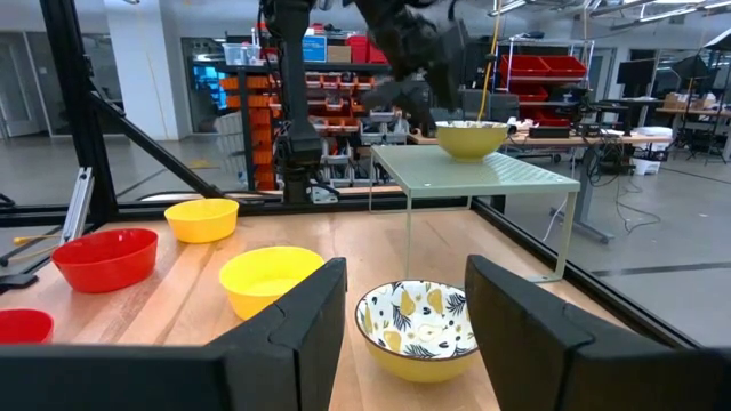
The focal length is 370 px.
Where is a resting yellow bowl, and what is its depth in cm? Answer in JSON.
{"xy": [468, 138], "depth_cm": 53.8}
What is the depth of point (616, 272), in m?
2.288
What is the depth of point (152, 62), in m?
4.637
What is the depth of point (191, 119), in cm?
493.6
